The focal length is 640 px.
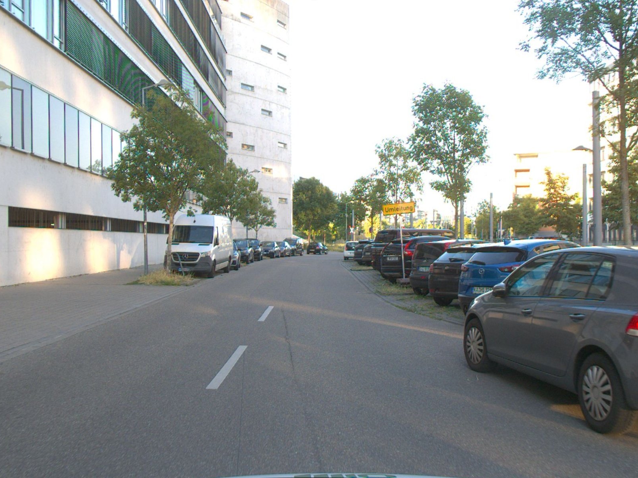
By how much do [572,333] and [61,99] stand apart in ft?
71.2

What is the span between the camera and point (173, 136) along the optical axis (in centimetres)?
2187

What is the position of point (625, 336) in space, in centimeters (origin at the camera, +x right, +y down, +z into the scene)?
(238, 72, 502)

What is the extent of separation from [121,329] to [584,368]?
802 centimetres

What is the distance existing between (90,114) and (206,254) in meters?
7.36

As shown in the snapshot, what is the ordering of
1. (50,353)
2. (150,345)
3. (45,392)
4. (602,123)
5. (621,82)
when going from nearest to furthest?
1. (45,392)
2. (50,353)
3. (150,345)
4. (621,82)
5. (602,123)

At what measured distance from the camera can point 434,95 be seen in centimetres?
2125

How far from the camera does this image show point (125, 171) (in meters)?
23.4

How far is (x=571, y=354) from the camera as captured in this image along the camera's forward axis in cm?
576

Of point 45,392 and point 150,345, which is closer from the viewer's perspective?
point 45,392

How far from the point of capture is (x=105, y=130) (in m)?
28.2

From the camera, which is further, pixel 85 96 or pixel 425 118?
pixel 85 96

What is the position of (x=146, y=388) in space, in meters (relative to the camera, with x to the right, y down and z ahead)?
(-1.82, 1.50, 6.76)

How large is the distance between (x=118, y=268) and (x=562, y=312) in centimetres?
2691

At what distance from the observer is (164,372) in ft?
24.7

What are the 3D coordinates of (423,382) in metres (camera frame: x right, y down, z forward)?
(1.14, 1.49, 7.06)

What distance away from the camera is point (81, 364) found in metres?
7.91

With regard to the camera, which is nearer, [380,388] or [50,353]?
[380,388]

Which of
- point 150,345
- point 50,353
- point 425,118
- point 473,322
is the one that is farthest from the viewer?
point 425,118

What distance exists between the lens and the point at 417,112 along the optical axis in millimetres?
21687

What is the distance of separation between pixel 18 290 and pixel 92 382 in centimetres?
1310

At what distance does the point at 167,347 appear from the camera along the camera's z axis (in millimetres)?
9293

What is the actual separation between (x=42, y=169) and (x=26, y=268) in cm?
341
